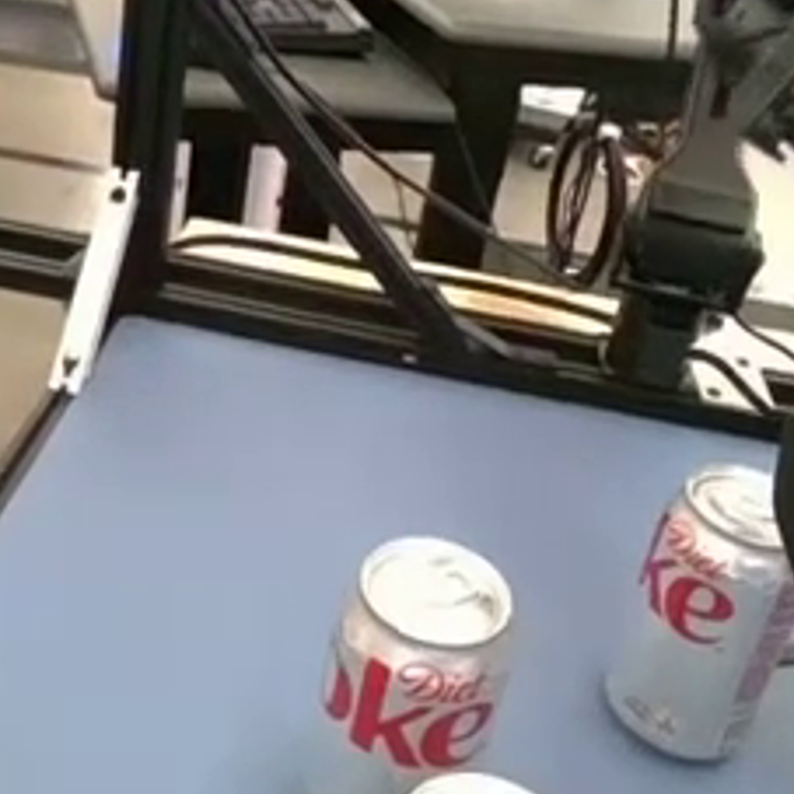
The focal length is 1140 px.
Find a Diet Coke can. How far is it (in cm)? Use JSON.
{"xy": [414, 666], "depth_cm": 38.2}
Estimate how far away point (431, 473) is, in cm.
67.6
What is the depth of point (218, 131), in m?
1.073
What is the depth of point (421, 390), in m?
0.762
